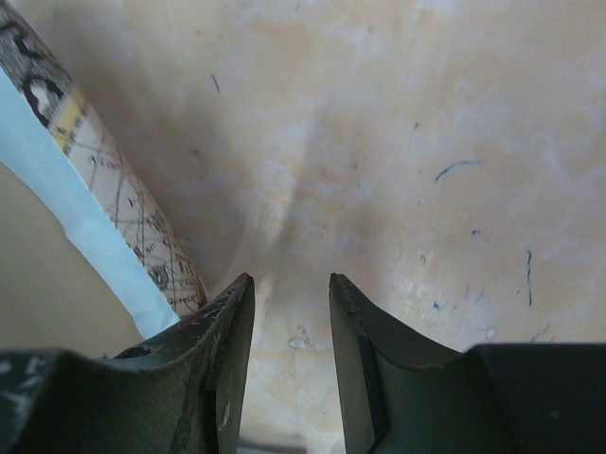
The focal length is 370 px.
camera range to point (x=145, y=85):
15.7 centimeters
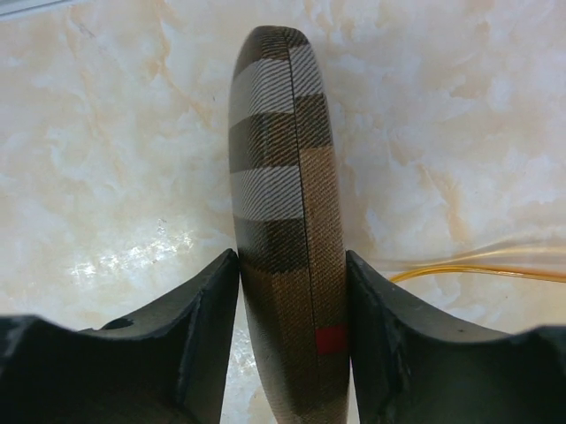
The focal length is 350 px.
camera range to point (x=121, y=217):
16.1 centimeters
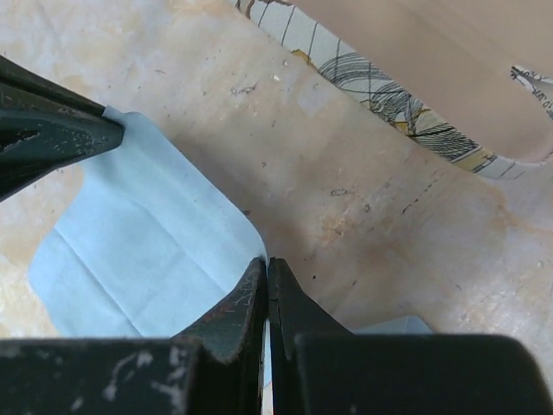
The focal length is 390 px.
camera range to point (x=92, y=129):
14.8 centimeters
